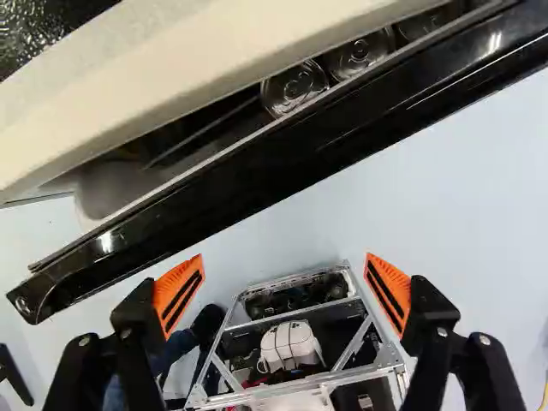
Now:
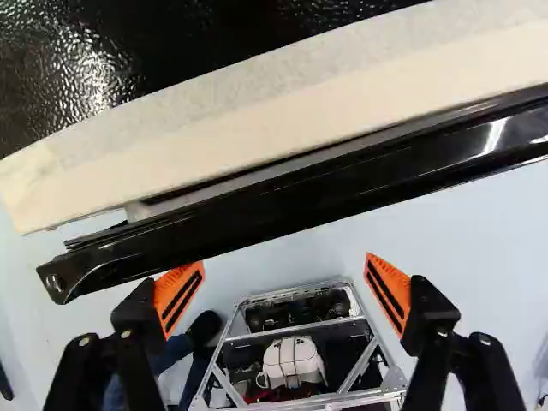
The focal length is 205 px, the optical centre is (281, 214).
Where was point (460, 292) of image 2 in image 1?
[460, 267]
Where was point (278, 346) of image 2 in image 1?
[275, 331]
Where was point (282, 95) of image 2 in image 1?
[157, 34]
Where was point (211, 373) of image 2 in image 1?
[211, 362]
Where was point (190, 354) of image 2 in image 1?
[196, 348]
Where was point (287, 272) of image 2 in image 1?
[283, 260]
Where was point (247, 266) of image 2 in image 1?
[243, 258]
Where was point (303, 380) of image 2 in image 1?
[300, 362]
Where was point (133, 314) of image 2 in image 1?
on the gripper
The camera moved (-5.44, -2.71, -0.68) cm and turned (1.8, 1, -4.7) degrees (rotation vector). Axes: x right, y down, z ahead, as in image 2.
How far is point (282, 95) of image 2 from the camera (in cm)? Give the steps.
Same point in image 1: (157, 34)
Lens distortion: small
Without the rotation = (157, 34) rotated by (-1.8, -1, 4.7) degrees = (170, 34)
Shift in x = 170 - 282 = -112 px
Pixels from centre = 170 - 281 = -111 px
Depth = (focal length * move right - pixels from centre * move ahead) / shift = (205 * (-5.44) - (-111) * (-0.68)) / (-112) = (-1115.2 - 75.48) / (-112) = -1190.68 / (-112) = 10.6 cm
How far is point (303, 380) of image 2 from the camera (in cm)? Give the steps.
Same point in image 1: (300, 362)
Lens distortion: small
Without the rotation = (300, 362) rotated by (-1.8, -1, 4.7) degrees = (284, 373)
Shift in x = 284 - 303 = -19 px
Pixels from centre = 284 - 281 = 3 px
Depth = (focal length * move right - pixels from centre * move ahead) / shift = (205 * (-5.44) - 3 * (-0.68)) / (-19) = (-1115.2 - (-2.04)) / (-19) = -1113.16 / (-19) = 58.6 cm
